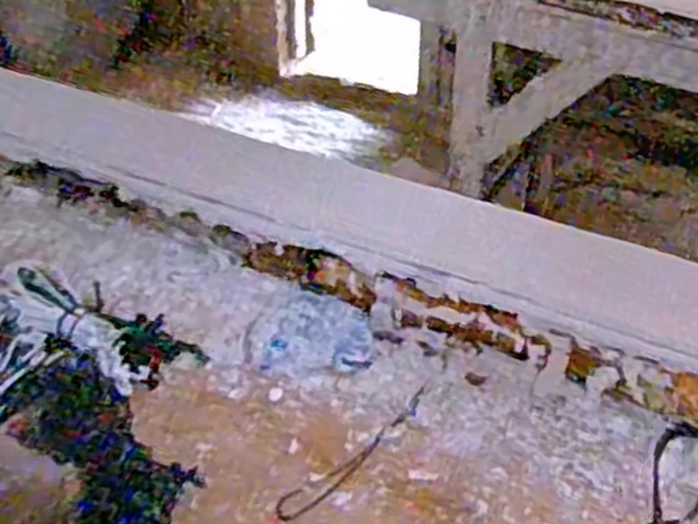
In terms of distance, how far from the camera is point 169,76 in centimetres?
283.5

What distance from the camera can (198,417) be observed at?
1.955 feet

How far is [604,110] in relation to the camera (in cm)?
152.8

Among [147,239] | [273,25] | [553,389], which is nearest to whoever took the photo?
[553,389]

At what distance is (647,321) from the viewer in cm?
57.5

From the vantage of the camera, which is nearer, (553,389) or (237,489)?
(237,489)

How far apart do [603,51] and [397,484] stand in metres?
1.111

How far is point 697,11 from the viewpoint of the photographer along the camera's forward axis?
133.0 centimetres

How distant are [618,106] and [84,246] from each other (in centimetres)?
110.4

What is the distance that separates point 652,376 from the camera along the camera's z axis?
0.577 meters

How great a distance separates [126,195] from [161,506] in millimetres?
329

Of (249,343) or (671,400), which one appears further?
(249,343)

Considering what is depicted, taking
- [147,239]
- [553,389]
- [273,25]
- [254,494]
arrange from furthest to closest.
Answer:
1. [273,25]
2. [147,239]
3. [553,389]
4. [254,494]

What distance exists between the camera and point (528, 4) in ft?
4.736

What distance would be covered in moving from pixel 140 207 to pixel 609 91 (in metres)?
1.024

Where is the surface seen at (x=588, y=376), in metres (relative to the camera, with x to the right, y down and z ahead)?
(0.176, 0.084, 0.600)

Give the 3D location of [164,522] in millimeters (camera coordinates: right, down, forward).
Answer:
(-100, 145, 525)

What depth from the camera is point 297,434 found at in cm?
58.8

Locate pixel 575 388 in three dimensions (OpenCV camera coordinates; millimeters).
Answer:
(168, 93, 605)

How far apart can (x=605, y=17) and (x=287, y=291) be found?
986 millimetres

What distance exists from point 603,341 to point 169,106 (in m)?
2.320

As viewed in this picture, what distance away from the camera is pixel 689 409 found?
571 mm
